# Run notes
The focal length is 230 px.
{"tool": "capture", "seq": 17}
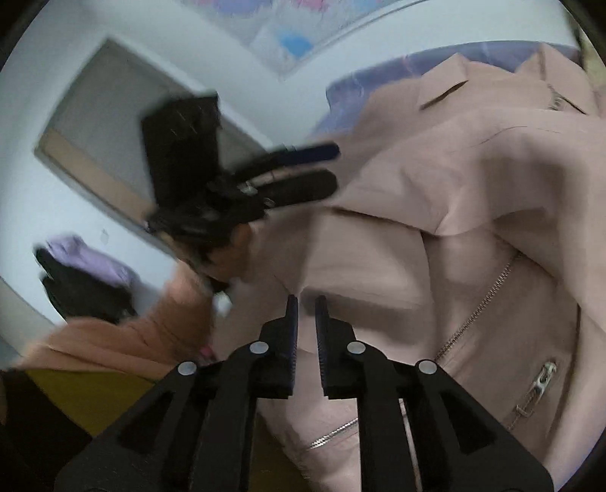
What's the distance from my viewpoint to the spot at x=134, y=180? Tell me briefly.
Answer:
129.3 cm or so.
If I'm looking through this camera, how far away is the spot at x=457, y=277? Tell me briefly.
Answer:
Around 14.0 cm.
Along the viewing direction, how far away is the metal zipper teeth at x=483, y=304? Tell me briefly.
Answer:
Approximately 11.6 cm.
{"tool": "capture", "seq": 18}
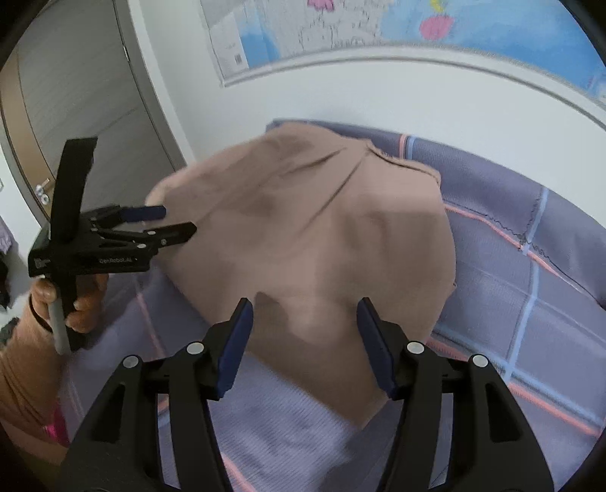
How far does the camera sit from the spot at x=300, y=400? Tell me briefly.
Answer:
Around 12.0 cm.
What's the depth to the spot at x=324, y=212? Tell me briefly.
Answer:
Depth: 16.1 cm.
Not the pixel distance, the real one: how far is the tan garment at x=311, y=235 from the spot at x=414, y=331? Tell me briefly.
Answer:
Estimated: 8.6 cm.
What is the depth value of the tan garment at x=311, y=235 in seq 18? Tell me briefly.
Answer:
Somewhere near 15.2 cm.
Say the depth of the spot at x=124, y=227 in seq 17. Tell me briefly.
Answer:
Close to 140.6 cm.
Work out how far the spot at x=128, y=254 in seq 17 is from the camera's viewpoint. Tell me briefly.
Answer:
149.4 cm or so.
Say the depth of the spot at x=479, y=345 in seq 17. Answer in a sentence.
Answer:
The camera is 10.5 cm from the spot at x=479, y=345 in seq 17.
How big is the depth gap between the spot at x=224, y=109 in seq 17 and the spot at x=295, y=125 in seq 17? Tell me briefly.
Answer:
About 24.8 cm further away.
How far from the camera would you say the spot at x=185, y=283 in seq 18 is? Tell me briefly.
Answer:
Around 17.4 cm.
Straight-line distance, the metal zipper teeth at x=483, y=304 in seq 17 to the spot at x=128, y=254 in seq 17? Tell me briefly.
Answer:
Around 204.4 cm, point to point.
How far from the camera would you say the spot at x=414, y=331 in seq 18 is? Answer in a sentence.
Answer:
I'd say 10.0 cm.
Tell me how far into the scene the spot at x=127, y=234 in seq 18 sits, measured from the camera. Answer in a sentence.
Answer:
It's about 14.7 cm away.
